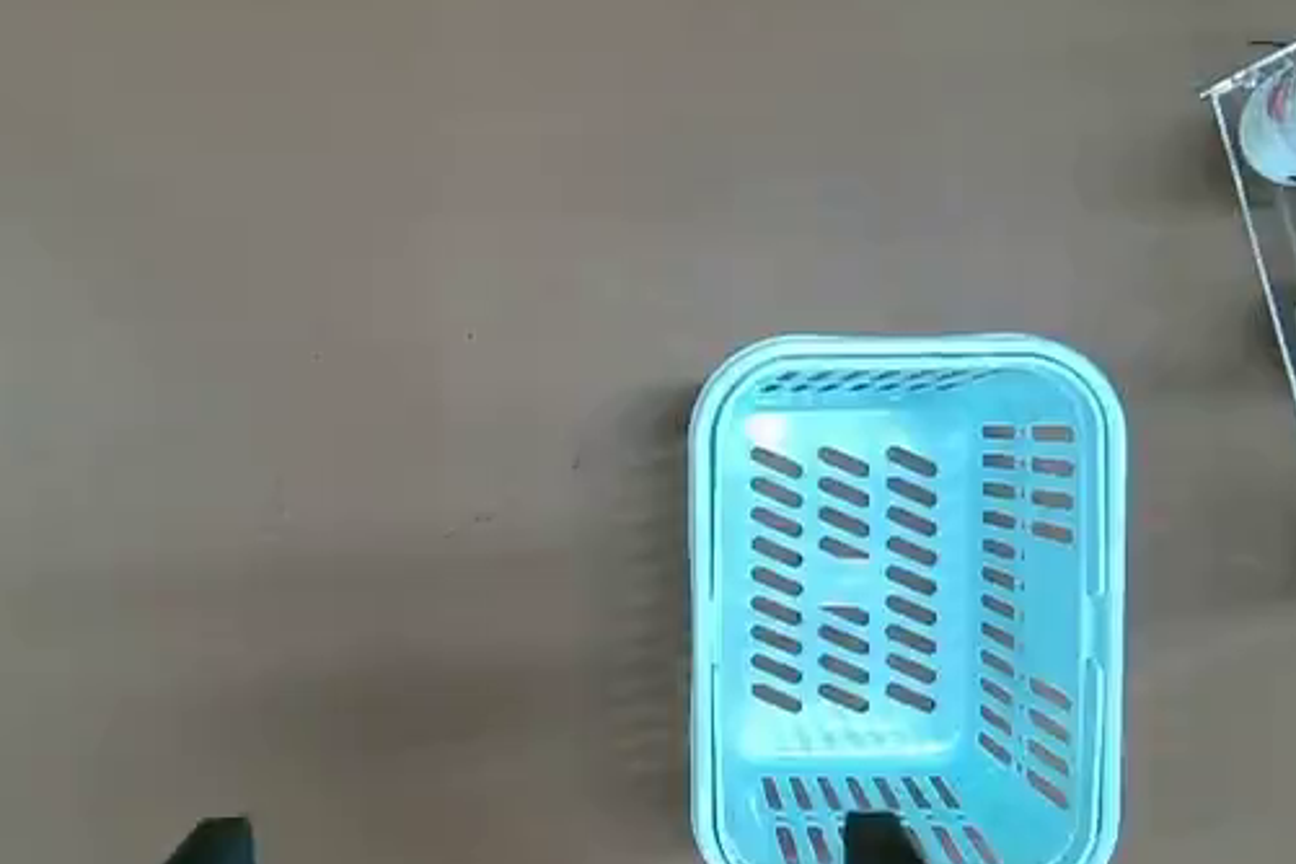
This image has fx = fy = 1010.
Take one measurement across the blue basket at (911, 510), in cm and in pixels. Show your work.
Physical size: about 19.8 cm
Opposite edges: (694, 627), (1121, 627)
Size in pixels = 1121 - 694 = 427 px
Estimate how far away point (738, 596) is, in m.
0.615
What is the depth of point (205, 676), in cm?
62.8
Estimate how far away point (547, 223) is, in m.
0.613
